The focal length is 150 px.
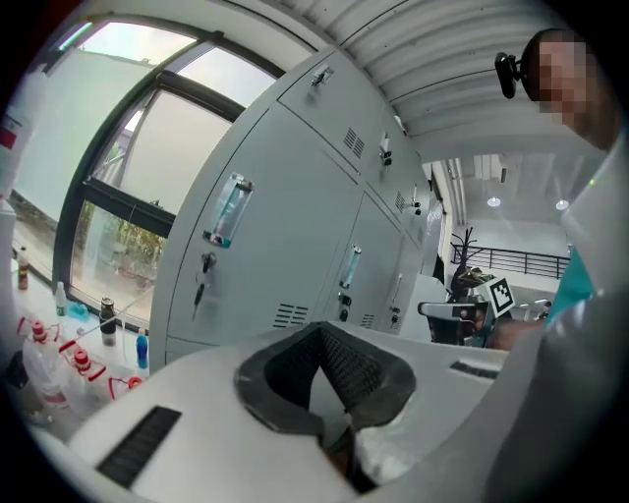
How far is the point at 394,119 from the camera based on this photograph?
0.471m

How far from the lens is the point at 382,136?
418 millimetres

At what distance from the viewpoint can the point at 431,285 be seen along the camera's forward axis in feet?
2.039

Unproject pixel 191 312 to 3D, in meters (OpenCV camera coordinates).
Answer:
(-0.190, 0.097, 0.176)

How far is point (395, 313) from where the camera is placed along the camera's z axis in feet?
1.891

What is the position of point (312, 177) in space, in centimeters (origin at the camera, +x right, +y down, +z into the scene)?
(-0.8, -14.4, 27.9)

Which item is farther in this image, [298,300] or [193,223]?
[298,300]

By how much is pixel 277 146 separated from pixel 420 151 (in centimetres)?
181.4

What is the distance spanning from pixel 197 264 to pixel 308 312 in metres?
0.230

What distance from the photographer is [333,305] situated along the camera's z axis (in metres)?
0.348

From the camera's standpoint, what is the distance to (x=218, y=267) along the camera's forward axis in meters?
0.200

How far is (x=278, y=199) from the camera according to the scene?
0.803 feet

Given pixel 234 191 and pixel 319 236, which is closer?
pixel 234 191

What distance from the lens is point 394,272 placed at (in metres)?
0.523

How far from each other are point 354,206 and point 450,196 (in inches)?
234.42

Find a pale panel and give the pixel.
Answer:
(432, 301)

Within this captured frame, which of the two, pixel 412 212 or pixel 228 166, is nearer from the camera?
pixel 228 166

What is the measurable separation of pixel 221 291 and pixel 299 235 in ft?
0.538

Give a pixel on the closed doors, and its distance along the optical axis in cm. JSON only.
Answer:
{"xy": [284, 227], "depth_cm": 25.7}
